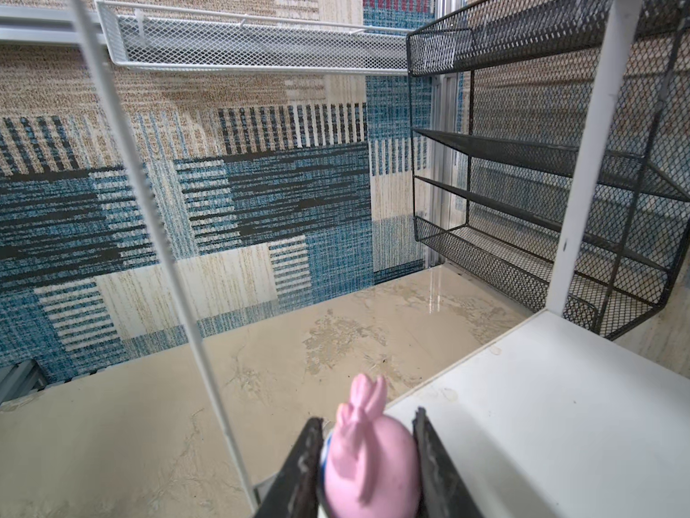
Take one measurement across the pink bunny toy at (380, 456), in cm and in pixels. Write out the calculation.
True size ≈ 2.3 cm
Edge pixels: (327, 456), (417, 456)
Size in pixels = 417 - 327 = 90 px
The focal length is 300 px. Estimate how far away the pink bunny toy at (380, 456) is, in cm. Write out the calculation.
Distance = focal length × true size / size in pixels = 300 × 2.3 / 90 = 7.7 cm
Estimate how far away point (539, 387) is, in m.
0.153
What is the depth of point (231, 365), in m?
0.422
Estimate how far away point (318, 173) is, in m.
0.546
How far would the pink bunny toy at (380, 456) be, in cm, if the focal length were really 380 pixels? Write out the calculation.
Distance = focal length × true size / size in pixels = 380 × 2.3 / 90 = 9.7 cm
